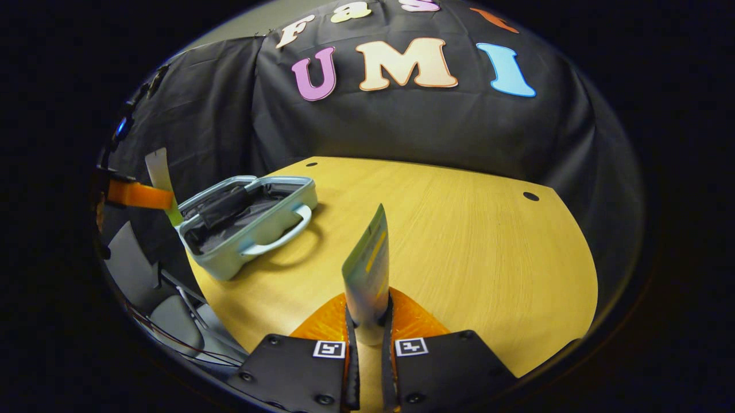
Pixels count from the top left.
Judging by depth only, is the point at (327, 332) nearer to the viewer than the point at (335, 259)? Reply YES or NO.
YES
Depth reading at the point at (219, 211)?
From the lens, the point at (219, 211) is about 37.0cm away.
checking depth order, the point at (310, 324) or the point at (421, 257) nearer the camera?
In the depth comparison of the point at (310, 324) and the point at (421, 257), the closer one is the point at (310, 324).
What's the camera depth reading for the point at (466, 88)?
The point at (466, 88) is at a depth of 42.5cm.
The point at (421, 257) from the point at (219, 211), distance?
The vector from the point at (421, 257) to the point at (219, 211) has a length of 50.0cm.
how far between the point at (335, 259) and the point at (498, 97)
The point at (498, 97) lies at a distance from the point at (335, 259) of about 75.1cm.
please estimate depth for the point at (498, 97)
The point at (498, 97) sits 38.5cm from the camera.
